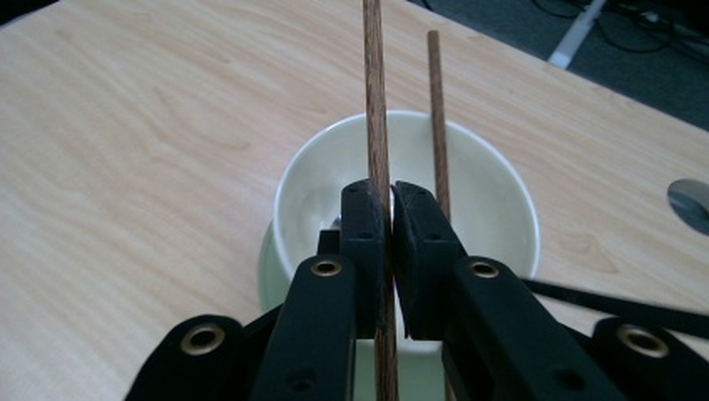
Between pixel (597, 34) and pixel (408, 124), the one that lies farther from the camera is pixel (597, 34).
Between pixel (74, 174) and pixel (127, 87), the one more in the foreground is pixel (74, 174).
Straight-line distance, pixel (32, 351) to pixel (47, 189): 10.4 cm.
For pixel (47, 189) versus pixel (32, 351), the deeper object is pixel (47, 189).
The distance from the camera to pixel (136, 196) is 23.9 cm.
